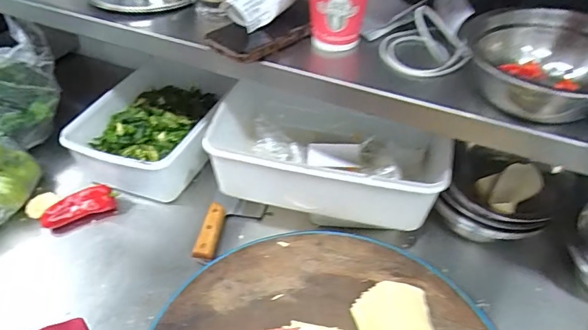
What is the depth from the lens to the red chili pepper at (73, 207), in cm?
69.1
